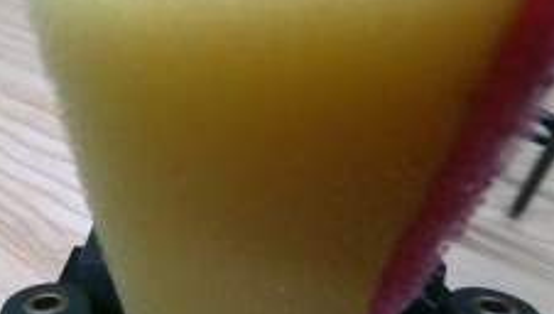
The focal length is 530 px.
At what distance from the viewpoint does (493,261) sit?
0.19 m

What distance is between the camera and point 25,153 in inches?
8.76

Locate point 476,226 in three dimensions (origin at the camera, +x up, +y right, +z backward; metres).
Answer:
(-0.025, 0.068, -0.196)

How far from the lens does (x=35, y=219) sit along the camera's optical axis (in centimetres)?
19.7

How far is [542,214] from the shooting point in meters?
0.20

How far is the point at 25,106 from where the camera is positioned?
9.62 inches

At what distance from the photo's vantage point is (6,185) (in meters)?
0.21

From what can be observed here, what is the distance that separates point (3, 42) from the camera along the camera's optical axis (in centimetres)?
28.3

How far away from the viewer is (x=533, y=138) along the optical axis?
0.745 feet

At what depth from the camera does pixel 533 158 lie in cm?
21.8
